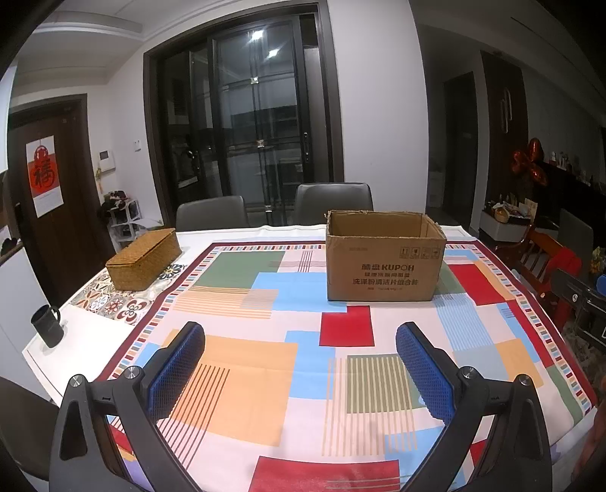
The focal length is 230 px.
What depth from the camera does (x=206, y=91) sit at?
1385 millimetres

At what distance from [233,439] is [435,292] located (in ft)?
1.607

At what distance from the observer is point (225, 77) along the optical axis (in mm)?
1298

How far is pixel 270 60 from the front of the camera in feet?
3.974

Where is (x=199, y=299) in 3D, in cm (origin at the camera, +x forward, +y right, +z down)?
(51.7, -24.1, 10.2)

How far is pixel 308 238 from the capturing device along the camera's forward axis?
0.779m

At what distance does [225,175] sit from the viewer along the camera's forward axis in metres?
1.679

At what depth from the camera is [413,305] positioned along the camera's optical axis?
43.8 cm

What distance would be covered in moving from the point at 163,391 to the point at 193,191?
2323 millimetres

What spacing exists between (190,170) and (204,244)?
1664mm

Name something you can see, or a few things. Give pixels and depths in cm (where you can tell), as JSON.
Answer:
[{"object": "woven lidded basket", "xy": [144, 259], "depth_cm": 57.0}, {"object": "open brown cardboard box", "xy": [384, 259], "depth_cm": 41.0}, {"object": "colourful tablecloth", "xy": [246, 363], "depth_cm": 35.4}, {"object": "black mug", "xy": [47, 325]}]

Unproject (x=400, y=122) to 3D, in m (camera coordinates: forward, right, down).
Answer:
(1.225, 0.645, -0.874)

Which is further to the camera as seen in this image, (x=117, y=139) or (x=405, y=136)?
(x=117, y=139)

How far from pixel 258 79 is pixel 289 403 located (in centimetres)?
182.0

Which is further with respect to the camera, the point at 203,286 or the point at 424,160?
the point at 424,160

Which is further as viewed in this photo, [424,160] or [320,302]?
[424,160]

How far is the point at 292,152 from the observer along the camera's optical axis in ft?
5.080

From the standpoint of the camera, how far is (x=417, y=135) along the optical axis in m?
1.244
